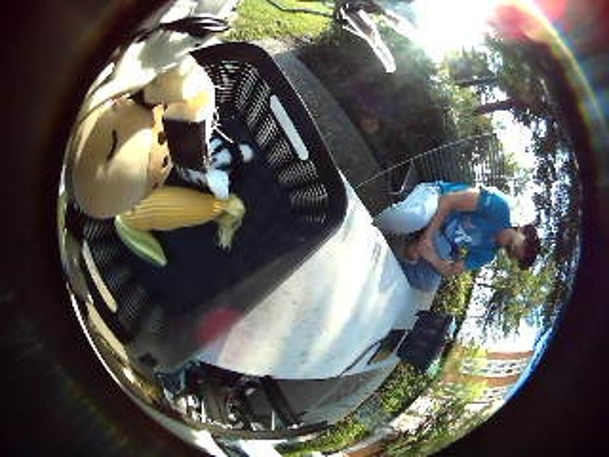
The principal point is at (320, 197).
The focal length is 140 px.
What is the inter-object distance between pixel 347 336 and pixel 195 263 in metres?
0.519

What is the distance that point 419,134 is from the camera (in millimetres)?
999

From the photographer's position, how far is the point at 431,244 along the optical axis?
648 mm

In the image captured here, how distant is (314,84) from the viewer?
0.942 metres

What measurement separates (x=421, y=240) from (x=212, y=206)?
35.90 inches

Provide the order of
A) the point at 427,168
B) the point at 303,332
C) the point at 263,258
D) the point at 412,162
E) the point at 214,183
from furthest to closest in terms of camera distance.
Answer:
1. the point at 427,168
2. the point at 412,162
3. the point at 303,332
4. the point at 263,258
5. the point at 214,183

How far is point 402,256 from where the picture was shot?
134.3 cm

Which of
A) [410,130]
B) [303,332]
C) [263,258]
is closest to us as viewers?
[263,258]

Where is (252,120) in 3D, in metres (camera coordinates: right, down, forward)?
(-0.116, -0.163, 0.217)

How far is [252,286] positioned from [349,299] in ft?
1.176

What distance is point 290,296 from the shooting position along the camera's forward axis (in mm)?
285

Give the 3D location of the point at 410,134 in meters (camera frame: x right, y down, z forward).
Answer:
(0.855, -0.701, 1.054)

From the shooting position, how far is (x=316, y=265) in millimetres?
326

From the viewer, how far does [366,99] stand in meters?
1.041

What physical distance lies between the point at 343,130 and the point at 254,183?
1093mm

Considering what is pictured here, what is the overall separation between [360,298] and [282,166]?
0.459 m

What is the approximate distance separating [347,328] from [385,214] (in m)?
0.525

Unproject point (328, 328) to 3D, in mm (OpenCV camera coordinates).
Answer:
(35, 346, 346)

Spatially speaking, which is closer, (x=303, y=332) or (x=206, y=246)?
(x=206, y=246)

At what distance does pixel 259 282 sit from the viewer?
0.453ft

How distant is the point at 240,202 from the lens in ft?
0.673

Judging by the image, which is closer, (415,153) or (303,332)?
(303,332)

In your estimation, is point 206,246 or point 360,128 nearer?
point 206,246
